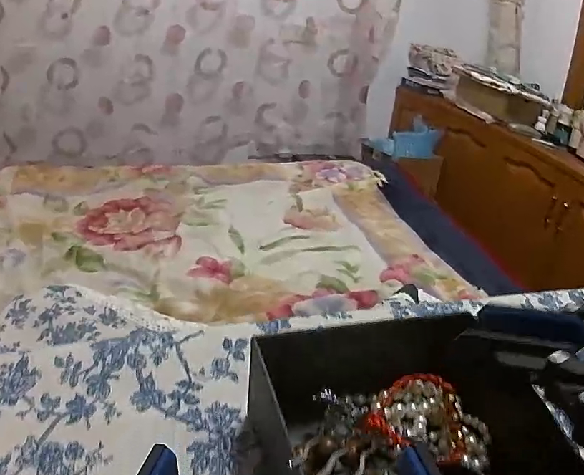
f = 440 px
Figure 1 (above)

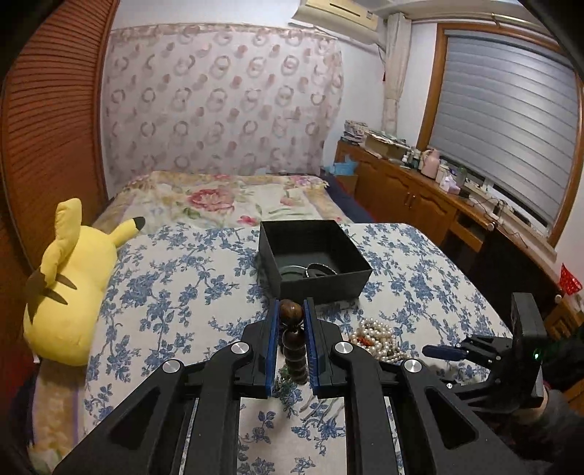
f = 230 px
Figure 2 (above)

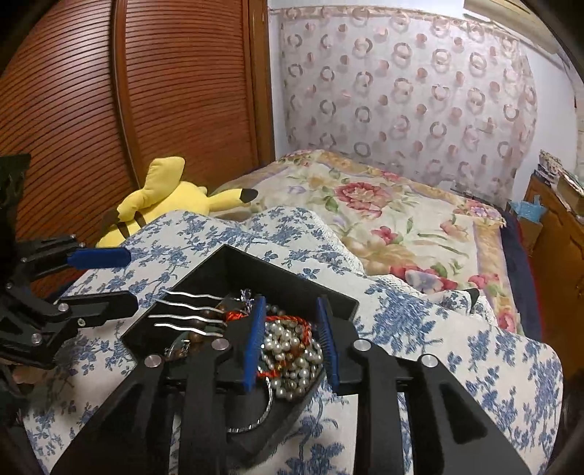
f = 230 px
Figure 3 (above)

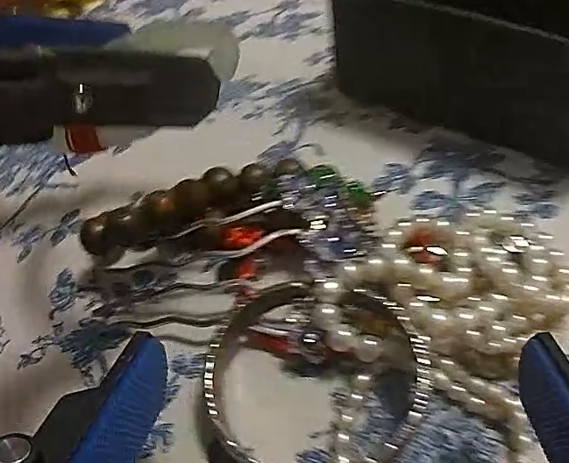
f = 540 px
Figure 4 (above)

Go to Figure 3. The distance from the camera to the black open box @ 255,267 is 187 millimeters.
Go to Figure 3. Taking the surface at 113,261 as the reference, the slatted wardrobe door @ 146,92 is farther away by 416 millimeters.
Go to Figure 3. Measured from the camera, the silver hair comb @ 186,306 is 175 millimeters away.
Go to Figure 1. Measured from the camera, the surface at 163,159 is 2006 millimeters away.
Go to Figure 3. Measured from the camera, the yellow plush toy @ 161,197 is 558 millimeters away.
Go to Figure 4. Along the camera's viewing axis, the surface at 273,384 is 157 millimeters out.
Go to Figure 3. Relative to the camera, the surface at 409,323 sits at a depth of 183 millimeters.
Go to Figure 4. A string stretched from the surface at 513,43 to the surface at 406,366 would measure 122 millimeters.
